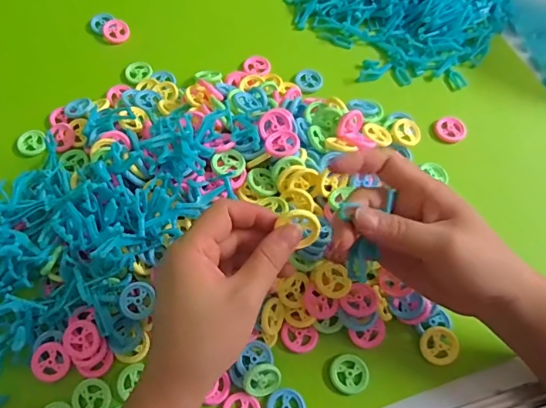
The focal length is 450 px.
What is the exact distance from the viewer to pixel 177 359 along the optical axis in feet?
0.858

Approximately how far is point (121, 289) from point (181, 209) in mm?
83

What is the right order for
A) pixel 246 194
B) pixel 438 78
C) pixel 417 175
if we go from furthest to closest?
pixel 438 78 → pixel 246 194 → pixel 417 175

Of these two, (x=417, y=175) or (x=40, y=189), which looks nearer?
(x=417, y=175)

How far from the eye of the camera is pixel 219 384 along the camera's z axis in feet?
1.156

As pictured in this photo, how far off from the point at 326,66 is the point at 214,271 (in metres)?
0.316

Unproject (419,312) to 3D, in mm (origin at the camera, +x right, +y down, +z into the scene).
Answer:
(116, 88, 381)

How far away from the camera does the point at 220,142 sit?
405 millimetres

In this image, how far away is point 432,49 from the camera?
513 mm

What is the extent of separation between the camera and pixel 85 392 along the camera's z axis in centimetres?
34.0

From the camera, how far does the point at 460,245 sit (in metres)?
0.297

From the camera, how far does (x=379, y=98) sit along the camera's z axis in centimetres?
50.0

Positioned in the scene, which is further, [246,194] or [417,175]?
[246,194]

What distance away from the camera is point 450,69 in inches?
20.14

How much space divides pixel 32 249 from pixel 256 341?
19.9 centimetres

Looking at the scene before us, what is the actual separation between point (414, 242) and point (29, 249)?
0.967 feet

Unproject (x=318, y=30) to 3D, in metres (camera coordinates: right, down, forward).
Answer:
(0.050, -0.198, 0.528)

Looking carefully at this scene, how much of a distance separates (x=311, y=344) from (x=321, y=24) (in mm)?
355

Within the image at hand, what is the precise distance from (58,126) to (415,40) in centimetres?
38.9

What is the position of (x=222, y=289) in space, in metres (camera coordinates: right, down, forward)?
(-0.031, 0.051, 0.269)

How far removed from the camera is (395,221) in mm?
302

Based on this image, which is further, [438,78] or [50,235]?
[438,78]

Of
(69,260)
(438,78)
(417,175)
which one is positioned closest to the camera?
(417,175)
